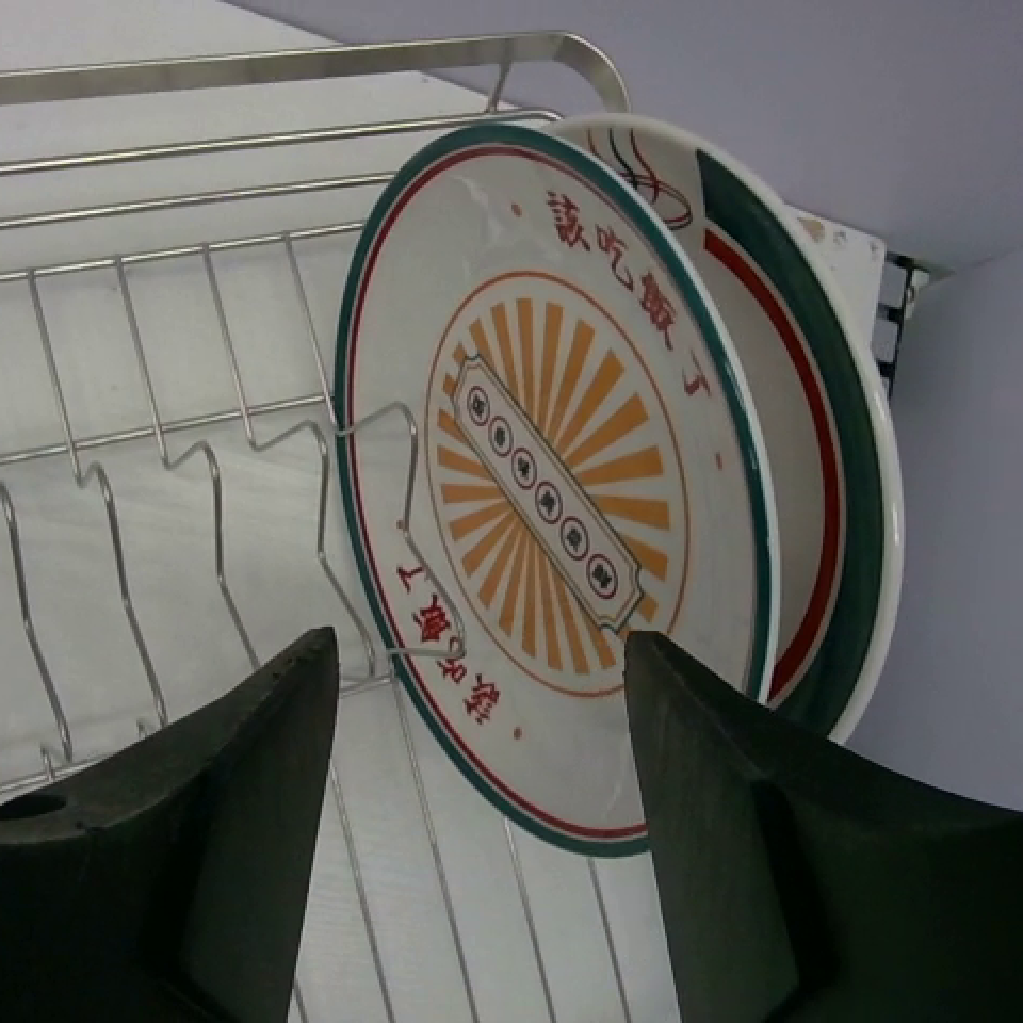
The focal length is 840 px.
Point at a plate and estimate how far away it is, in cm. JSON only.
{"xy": [525, 310], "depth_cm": 22.4}
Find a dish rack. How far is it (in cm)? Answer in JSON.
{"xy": [33, 318], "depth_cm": 30.4}
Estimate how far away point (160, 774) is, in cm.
8.4
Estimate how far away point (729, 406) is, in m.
0.157
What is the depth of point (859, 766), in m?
0.085
